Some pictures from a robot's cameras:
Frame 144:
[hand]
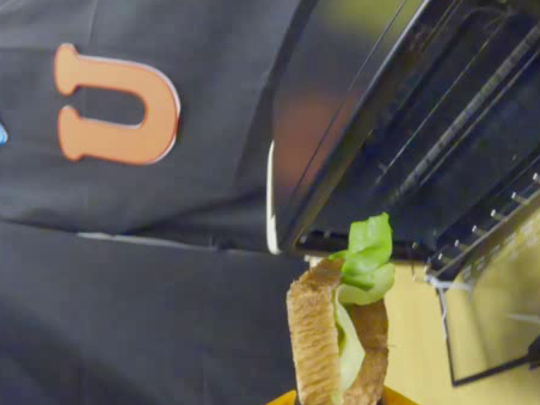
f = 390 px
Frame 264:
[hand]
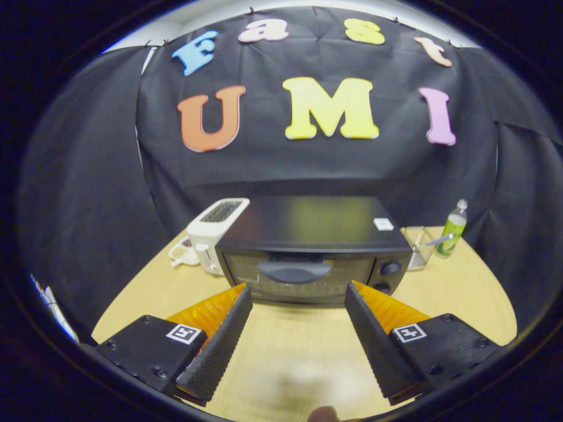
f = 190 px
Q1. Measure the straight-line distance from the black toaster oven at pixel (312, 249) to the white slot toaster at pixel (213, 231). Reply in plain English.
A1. The white slot toaster at pixel (213, 231) lies at a distance from the black toaster oven at pixel (312, 249) of about 9.2 inches.

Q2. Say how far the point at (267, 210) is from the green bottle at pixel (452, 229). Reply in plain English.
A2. A string stretched from the point at (267, 210) to the green bottle at pixel (452, 229) would measure 20.7 inches.

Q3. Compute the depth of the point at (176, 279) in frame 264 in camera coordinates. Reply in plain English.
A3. The depth of the point at (176, 279) in frame 264 is 17.3 inches.

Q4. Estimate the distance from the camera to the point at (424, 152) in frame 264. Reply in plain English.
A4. The depth of the point at (424, 152) in frame 264 is 23.4 inches.

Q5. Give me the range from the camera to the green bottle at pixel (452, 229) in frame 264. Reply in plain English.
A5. The photo places the green bottle at pixel (452, 229) in frame 264 at a depth of 14.6 inches.

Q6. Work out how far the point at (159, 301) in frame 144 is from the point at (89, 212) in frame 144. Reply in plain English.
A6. Straight-line distance, the point at (159, 301) in frame 144 to the point at (89, 212) in frame 144: 13.3 inches.

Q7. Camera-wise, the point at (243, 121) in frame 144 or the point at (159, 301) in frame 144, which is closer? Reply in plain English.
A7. Depth-wise, of the point at (243, 121) in frame 144 and the point at (159, 301) in frame 144, the nearer is the point at (243, 121) in frame 144.

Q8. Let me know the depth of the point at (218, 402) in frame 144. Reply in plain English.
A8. From the look of it, the point at (218, 402) in frame 144 is 31.4 inches from the camera.

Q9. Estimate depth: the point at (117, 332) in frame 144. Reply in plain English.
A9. Looking through the camera, the point at (117, 332) in frame 144 is about 33.4 inches away.

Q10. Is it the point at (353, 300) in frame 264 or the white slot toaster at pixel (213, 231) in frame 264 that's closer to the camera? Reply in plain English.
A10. Between the white slot toaster at pixel (213, 231) in frame 264 and the point at (353, 300) in frame 264, the nearer to the camera turns out to be the point at (353, 300) in frame 264.

